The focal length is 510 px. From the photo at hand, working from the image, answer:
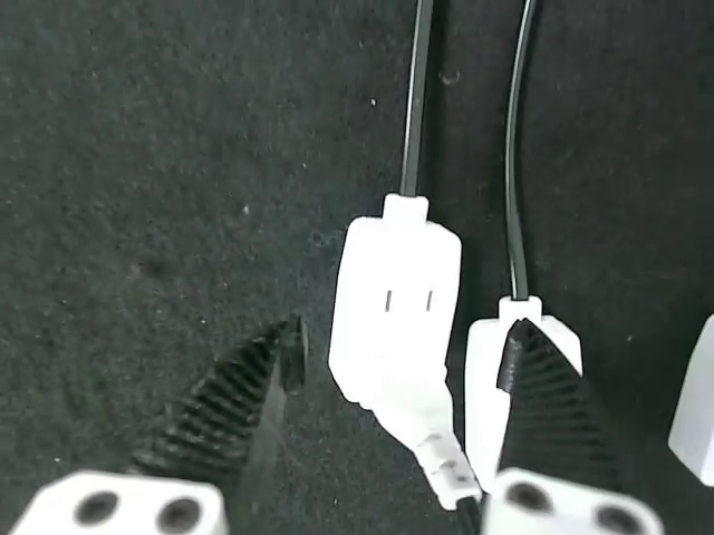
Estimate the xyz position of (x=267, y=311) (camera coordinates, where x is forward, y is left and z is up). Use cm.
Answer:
(15.9, 2.6, -1.6)

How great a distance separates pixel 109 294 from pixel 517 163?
0.130 metres

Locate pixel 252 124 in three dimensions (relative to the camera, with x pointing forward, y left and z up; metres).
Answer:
(0.143, 0.028, 0.038)

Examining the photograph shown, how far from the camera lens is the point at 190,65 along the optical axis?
5.51 inches

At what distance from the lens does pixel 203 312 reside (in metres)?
0.161

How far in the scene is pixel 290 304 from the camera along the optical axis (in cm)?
15.8

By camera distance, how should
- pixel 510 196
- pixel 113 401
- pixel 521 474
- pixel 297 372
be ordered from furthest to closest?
1. pixel 113 401
2. pixel 510 196
3. pixel 297 372
4. pixel 521 474

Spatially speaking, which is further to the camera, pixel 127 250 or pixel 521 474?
pixel 127 250

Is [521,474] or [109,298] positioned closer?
[521,474]

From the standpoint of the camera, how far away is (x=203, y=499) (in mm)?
74

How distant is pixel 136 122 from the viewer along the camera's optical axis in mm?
145

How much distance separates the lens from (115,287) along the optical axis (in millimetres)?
160

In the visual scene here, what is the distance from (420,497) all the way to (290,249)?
0.319 feet

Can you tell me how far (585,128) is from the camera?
13.8 centimetres

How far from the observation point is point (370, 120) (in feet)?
0.463

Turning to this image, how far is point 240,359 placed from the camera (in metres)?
0.110

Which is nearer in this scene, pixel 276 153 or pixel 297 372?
pixel 297 372

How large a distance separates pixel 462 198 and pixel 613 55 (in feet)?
0.173

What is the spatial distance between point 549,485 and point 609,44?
11.3cm

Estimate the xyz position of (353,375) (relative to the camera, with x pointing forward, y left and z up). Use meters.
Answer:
(0.135, -0.001, -0.031)

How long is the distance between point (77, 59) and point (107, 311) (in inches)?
2.96

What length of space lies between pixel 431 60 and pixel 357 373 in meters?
0.086

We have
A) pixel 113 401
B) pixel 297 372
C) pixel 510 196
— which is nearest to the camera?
pixel 297 372
